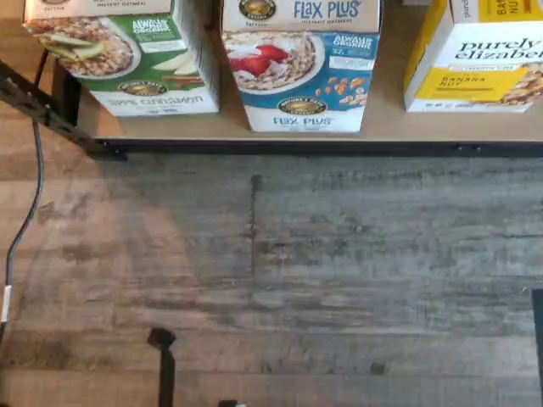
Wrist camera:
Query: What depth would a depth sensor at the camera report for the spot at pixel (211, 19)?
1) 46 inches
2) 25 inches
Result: 2
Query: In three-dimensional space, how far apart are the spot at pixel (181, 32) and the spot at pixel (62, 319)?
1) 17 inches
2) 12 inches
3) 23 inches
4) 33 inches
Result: 1
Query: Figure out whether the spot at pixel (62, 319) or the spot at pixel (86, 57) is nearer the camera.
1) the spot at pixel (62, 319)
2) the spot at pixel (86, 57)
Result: 2
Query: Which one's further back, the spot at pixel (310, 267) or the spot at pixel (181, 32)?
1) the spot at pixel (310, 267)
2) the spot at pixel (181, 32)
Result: 1
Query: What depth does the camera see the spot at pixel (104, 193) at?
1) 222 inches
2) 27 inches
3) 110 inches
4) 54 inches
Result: 2
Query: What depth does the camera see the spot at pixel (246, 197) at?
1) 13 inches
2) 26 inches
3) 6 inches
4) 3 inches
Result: 2
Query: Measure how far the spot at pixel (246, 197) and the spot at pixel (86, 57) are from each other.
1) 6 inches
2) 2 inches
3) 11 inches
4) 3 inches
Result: 3
